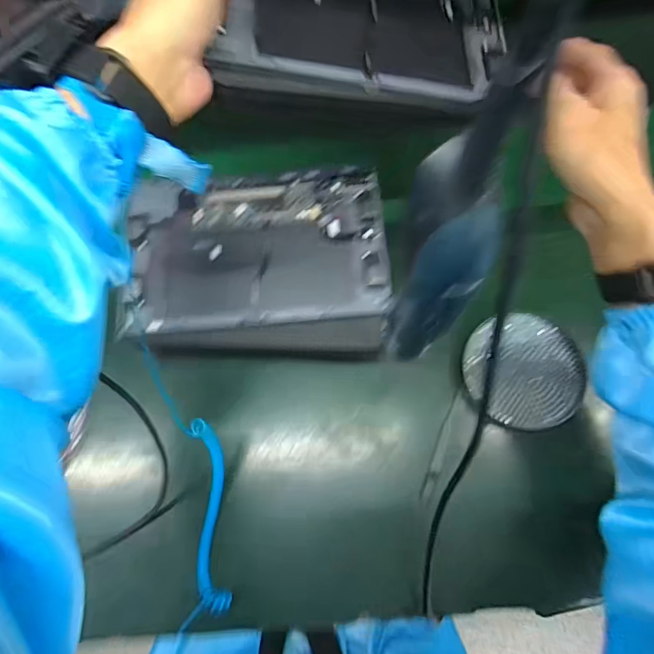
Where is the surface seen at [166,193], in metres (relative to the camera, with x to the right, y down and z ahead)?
(-0.167, -0.138, 0.439)

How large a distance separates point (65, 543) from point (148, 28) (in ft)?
0.915

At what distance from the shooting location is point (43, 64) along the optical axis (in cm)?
22.6

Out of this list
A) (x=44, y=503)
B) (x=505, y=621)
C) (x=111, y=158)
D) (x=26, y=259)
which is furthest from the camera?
(x=505, y=621)

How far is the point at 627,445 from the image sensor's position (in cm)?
31.8

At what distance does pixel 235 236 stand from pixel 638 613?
1.385ft

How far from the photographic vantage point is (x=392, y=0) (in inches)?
14.57

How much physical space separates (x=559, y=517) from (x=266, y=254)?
0.395m

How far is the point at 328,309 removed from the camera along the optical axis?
1.297ft

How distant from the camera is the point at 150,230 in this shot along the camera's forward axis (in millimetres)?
428

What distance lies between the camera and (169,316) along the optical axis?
0.398 meters

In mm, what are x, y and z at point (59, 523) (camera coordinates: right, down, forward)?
(-128, 95, 195)

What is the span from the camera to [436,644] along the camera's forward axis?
1.572ft

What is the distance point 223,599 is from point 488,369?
1.049 feet

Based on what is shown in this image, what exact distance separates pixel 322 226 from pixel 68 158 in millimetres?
250

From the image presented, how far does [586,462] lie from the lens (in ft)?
1.312

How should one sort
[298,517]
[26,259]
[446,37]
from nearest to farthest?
[26,259], [446,37], [298,517]

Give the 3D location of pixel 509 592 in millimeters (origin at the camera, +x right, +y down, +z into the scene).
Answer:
(201, 294, 459)

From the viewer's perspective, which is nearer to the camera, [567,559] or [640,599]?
[640,599]

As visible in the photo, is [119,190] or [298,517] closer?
[119,190]

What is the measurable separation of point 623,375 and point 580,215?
12.0 cm

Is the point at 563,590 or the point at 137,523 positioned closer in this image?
the point at 137,523

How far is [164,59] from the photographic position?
252 mm
